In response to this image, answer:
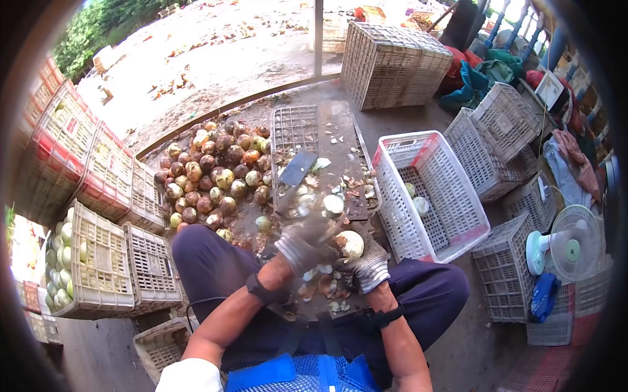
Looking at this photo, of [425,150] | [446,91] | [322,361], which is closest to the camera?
[322,361]

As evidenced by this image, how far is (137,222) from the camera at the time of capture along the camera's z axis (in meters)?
0.641

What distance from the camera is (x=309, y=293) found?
72.2cm

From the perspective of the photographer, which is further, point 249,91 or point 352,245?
point 249,91

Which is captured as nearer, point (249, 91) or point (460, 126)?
point (460, 126)

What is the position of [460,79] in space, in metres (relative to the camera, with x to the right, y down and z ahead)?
(1.136, -0.933, 1.067)

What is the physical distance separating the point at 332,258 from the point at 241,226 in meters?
0.625

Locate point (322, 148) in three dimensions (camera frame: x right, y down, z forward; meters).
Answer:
(0.031, -0.164, 0.690)

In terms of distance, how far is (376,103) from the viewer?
1080 mm

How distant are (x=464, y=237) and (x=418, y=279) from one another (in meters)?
0.575

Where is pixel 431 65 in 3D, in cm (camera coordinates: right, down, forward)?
(68.1, -77.4, 84.5)

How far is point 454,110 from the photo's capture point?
3.748ft

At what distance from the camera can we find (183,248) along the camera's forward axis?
1.108 feet

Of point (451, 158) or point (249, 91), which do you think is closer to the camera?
point (451, 158)

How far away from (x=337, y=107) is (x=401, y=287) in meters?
0.701

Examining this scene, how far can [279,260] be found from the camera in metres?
0.333

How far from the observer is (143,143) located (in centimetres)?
105.4

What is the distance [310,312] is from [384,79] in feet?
3.816

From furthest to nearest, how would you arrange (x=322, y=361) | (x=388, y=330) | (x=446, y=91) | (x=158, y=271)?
1. (x=446, y=91)
2. (x=158, y=271)
3. (x=388, y=330)
4. (x=322, y=361)

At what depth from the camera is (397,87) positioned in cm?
96.1

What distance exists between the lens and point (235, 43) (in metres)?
1.679

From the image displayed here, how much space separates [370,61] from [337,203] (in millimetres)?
768

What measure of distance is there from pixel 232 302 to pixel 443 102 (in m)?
1.636
